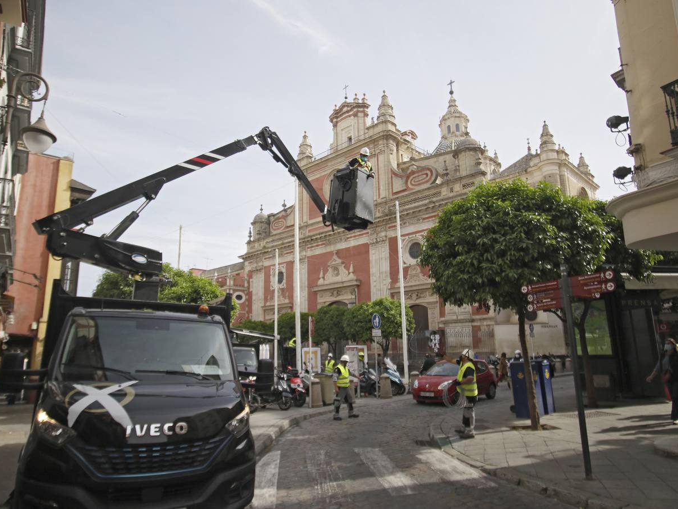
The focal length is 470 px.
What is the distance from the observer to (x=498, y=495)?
17.7 ft

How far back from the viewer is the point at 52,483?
330 cm

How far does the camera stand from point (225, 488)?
3702 mm

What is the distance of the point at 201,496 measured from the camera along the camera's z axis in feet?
11.7

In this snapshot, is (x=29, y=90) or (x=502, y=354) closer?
(x=29, y=90)

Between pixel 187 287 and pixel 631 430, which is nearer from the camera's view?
pixel 631 430

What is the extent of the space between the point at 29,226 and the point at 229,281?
33.6 m

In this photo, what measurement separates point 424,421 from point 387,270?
23.1 meters

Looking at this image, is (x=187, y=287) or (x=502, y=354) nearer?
(x=502, y=354)

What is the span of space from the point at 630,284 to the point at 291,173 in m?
9.39

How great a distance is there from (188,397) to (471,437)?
637 centimetres

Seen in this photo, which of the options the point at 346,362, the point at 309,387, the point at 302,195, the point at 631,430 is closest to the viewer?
the point at 631,430

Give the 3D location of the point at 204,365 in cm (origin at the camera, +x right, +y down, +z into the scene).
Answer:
(-136, 111, 466)

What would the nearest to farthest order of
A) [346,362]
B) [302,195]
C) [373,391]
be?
[346,362]
[373,391]
[302,195]

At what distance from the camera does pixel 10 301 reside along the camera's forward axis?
14.9 metres

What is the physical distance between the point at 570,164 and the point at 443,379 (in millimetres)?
31506

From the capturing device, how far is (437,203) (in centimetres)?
3264

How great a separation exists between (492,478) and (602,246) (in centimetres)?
657

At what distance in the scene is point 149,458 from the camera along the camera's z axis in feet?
11.4

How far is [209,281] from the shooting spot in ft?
118

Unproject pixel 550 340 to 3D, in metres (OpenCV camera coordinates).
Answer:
(14.80, 5.98, 32.93)

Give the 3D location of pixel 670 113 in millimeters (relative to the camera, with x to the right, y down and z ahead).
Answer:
(4880, -2067, 6956)

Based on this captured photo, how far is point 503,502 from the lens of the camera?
16.9 ft
